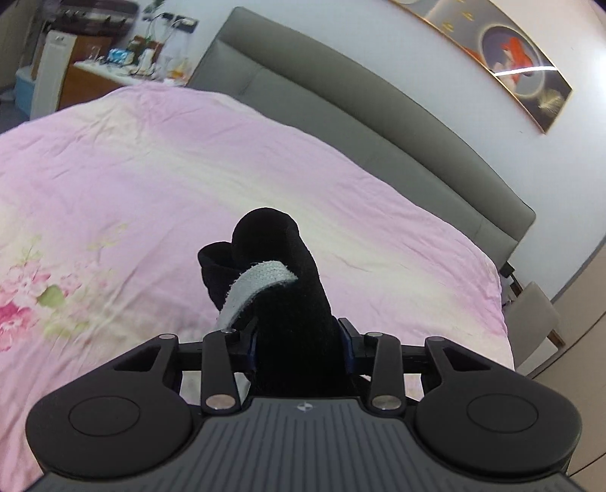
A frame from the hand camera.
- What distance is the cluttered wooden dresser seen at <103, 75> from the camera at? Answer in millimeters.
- 948 millimeters
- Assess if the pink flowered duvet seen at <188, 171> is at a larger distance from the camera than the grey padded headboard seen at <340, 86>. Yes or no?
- no
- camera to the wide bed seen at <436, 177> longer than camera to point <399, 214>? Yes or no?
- yes
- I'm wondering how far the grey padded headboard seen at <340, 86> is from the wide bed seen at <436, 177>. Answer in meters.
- 0.626 meters
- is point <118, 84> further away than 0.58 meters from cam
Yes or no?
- yes
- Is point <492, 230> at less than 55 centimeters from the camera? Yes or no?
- no
